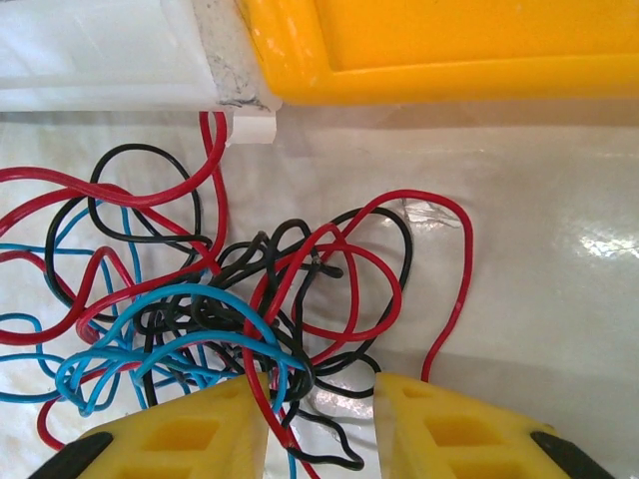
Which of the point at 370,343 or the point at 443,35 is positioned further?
the point at 370,343

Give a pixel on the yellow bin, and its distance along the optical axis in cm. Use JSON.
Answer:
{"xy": [439, 51], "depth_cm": 6.5}

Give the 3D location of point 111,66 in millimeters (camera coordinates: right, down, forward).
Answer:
(-51, -43, 95)

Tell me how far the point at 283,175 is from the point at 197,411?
7.0cm

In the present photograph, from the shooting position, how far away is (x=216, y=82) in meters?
0.084

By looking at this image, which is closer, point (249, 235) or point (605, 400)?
point (605, 400)

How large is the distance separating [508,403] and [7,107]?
0.557 feet

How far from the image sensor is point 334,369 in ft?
0.360

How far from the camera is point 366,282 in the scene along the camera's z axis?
4.29 inches

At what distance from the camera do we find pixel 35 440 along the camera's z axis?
0.569ft

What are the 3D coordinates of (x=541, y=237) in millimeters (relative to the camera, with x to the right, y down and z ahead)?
(52, -2, 91)

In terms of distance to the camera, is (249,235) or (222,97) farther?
(249,235)

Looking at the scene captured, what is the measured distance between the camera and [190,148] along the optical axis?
0.132 m

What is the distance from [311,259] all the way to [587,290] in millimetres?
66

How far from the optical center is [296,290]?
0.117 metres

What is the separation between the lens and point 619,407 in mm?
86

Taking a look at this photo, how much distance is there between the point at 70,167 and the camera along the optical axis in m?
0.157

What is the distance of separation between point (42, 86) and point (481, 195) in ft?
0.401
